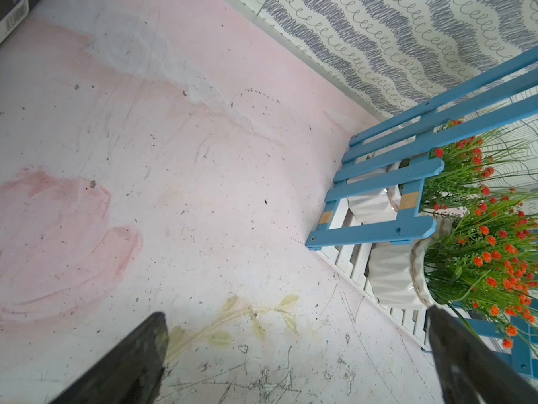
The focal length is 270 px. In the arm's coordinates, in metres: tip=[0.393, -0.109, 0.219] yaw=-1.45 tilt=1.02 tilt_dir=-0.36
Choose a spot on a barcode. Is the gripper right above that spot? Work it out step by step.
Barcode: at (13, 19)
Where the gripper would land: (165, 306)
Gap right in the picture ≈ -0.152 m
Gap up in the picture ≈ 0.197 m
Picture right, in the arm's axes = (cos(yaw), sin(yaw)) = (cos(-1.45), sin(-1.45)) = (0.121, -0.993)
Picture up, in the arm's axes = (-sin(yaw), cos(yaw)) = (0.993, 0.121)
Move = gap right * picture right + gap up * picture up = -0.152 * (0.121, -0.993) + 0.197 * (0.993, 0.121) = (0.177, 0.175) m
New position = tip + move = (0.393, -0.109) + (0.177, 0.175) = (0.570, 0.066) m
Distance to move = sqrt(0.177^2 + 0.175^2) = 0.249 m
Lined up (within 0.02 m)? 0.249 >= 0.02, so no
